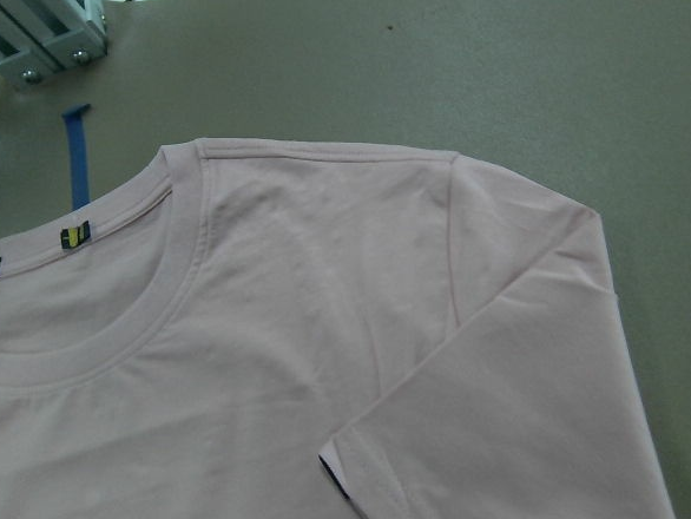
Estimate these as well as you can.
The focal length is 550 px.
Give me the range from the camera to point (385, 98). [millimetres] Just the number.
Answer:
277
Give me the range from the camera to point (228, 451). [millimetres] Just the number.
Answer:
233
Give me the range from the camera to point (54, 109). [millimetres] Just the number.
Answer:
320
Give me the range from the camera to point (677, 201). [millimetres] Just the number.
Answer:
231
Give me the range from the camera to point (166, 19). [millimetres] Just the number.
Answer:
325
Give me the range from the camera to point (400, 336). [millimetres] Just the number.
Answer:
234
